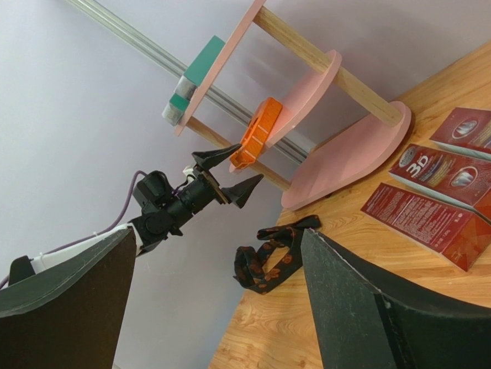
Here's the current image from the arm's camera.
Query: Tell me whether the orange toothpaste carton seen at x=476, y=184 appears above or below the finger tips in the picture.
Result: above
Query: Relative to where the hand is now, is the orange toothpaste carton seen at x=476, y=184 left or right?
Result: right
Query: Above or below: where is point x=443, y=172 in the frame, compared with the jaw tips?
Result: above
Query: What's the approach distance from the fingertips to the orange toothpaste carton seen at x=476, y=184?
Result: 18.0 cm
